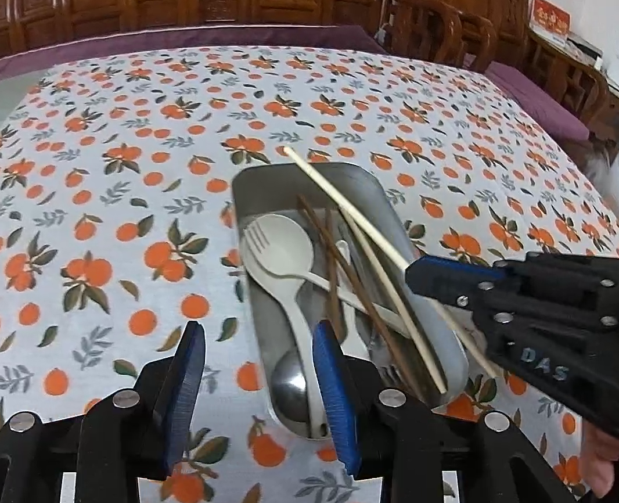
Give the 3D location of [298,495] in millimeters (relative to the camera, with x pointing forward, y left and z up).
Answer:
(182, 1, -149)

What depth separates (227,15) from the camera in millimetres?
1053

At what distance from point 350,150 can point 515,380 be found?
308 mm

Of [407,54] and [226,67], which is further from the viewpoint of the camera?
[407,54]

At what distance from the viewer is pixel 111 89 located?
45.4cm

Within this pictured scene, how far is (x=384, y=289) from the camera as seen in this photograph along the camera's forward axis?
27.6 cm

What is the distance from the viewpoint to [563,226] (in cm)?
40.1

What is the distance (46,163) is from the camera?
0.329 meters

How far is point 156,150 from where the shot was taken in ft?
1.198

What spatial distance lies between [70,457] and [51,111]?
1.787 feet

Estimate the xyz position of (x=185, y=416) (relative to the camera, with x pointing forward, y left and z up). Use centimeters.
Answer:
(8.5, 3.2, -4.5)

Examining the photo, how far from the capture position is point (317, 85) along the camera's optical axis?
0.525 m

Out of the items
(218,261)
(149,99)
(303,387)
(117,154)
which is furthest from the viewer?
(149,99)

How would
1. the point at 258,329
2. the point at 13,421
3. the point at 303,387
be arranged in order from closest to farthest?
the point at 13,421, the point at 303,387, the point at 258,329

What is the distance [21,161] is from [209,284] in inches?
12.38

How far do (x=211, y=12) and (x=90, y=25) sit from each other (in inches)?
18.14

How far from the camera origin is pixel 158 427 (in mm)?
69

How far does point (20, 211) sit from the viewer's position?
279mm

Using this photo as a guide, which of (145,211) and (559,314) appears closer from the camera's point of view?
(559,314)

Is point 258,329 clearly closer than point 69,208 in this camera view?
Yes

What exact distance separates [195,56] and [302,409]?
608 millimetres

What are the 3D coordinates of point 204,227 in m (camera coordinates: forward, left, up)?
(0.304, 0.092, 0.021)

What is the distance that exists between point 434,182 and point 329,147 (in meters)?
0.132
